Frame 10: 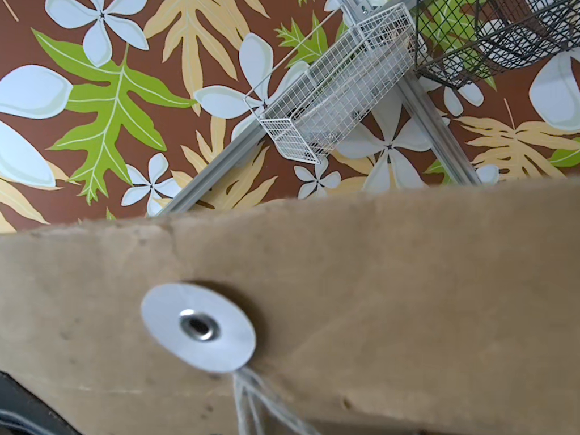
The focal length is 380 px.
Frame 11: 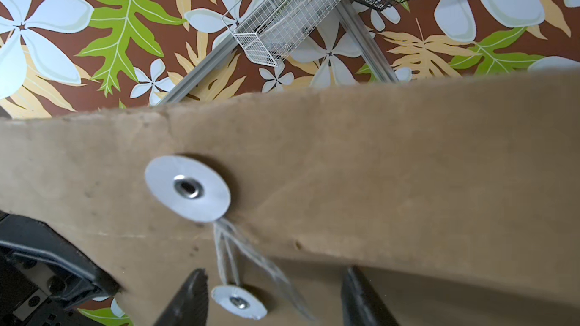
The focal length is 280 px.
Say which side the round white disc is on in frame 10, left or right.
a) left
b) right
a
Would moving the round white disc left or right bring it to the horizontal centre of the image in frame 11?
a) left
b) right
b
